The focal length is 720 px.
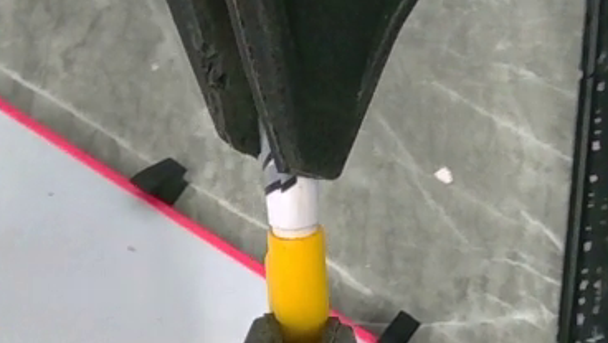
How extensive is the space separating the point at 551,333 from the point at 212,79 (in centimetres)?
30.9

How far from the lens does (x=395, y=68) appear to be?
43.3 centimetres

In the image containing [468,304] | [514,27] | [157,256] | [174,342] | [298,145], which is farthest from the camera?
[514,27]

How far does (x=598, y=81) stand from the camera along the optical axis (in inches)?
16.66

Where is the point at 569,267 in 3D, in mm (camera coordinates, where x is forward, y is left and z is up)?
(387, -148, -54)

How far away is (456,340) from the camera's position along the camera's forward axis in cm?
37.5

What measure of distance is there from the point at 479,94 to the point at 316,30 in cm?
33.1

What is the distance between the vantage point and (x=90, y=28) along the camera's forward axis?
0.45 metres

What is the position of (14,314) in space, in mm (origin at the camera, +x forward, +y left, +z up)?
(311, 125, -62)

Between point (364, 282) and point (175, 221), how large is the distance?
0.11m

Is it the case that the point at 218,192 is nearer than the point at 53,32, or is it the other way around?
the point at 218,192

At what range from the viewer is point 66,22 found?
0.45 metres

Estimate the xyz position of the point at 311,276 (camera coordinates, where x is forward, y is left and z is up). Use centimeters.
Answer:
(13.6, -0.2, -2.0)

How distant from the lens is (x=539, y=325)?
37.6 centimetres

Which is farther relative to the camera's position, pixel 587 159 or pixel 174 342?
pixel 587 159

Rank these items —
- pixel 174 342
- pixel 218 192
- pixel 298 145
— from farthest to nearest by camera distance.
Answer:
pixel 218 192 > pixel 174 342 > pixel 298 145

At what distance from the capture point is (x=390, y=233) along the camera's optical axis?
1.302ft

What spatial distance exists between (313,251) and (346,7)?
46 mm

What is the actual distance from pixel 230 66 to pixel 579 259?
320mm

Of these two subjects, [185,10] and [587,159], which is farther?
[587,159]

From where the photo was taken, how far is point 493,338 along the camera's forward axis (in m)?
0.37

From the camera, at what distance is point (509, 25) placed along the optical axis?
1.446 feet

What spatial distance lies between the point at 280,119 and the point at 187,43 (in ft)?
0.07
